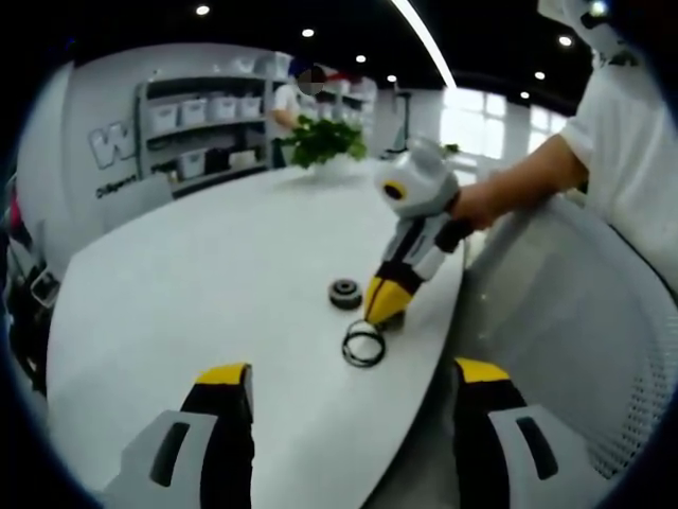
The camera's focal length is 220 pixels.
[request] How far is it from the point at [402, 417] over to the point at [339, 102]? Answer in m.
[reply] 3.894 m
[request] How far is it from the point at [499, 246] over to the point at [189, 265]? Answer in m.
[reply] 0.550 m
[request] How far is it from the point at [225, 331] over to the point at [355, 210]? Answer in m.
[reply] 0.465 m
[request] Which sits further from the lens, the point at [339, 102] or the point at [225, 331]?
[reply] the point at [339, 102]
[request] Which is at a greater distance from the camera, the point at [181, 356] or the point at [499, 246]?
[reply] the point at [499, 246]
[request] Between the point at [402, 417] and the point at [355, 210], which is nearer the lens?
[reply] the point at [402, 417]
